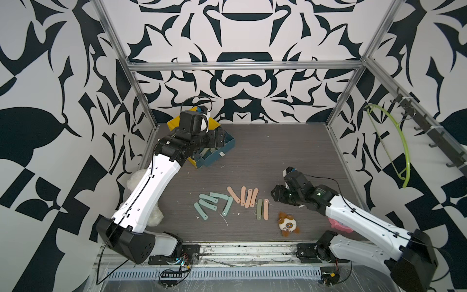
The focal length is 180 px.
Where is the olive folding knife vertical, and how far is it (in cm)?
(259, 215), 85.3 cm
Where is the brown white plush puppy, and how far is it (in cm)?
(287, 224), 79.9 cm
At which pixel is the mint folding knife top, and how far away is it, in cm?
(225, 197), 90.8 cm
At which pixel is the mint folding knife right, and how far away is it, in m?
(228, 206), 0.880 m
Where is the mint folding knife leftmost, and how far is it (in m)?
(205, 216), 0.847 m
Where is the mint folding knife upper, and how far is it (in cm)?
(202, 196), 90.7 cm
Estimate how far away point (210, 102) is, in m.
1.15
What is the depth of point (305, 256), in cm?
74.7
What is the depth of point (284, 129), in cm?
122.2
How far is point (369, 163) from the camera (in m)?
0.91
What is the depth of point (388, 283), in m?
0.71
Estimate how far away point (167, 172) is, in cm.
45.4
